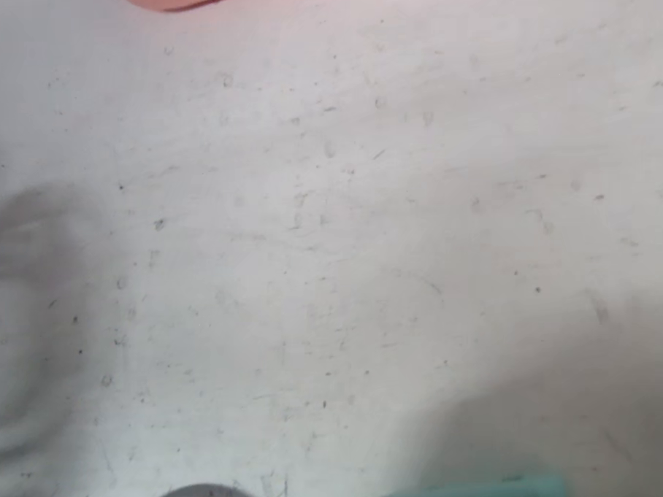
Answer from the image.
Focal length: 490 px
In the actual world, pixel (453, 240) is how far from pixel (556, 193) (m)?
0.030 meters
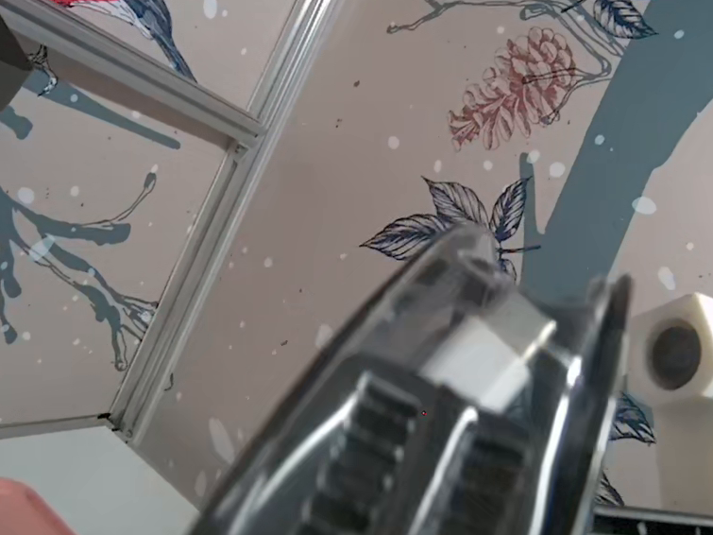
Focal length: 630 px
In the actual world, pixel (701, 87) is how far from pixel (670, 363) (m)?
0.557 meters
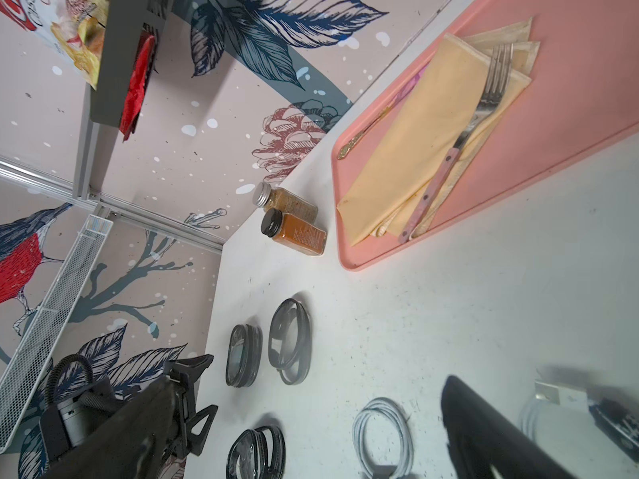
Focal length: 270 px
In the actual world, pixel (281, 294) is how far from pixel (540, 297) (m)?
0.394 meters
